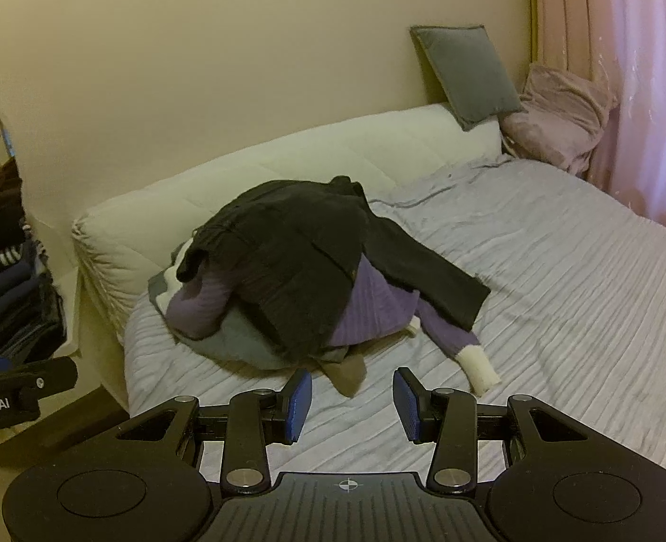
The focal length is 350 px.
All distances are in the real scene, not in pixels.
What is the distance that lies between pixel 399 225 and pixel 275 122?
460 millimetres

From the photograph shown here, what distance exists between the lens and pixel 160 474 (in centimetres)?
5.4

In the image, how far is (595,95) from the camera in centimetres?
107.7

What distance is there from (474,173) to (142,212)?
0.977 metres

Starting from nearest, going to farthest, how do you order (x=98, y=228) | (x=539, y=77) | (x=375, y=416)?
(x=375, y=416), (x=98, y=228), (x=539, y=77)

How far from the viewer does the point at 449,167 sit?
3.509 ft

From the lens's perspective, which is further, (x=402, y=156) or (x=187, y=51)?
(x=402, y=156)

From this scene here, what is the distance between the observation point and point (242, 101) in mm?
870

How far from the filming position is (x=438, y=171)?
1.053 meters

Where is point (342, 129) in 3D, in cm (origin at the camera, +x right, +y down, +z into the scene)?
(2.2, -40.8, 97.7)

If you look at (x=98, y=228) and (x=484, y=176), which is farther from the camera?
(x=484, y=176)

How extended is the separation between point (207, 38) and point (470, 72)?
864 mm

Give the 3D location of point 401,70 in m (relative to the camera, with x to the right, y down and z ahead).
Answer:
(0.223, -0.683, 1.065)

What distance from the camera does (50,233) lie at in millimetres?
723

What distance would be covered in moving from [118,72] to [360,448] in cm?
94.5

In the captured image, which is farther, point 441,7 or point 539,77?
point 539,77

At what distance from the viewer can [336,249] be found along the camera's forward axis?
0.500 metres

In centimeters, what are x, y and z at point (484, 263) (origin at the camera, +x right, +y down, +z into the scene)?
(32.6, -1.9, 72.8)

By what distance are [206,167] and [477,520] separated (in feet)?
3.016

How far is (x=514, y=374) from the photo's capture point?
1.742 feet

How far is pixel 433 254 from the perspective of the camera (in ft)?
2.422

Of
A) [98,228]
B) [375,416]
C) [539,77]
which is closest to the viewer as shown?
[375,416]

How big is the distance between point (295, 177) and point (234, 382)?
0.549 metres
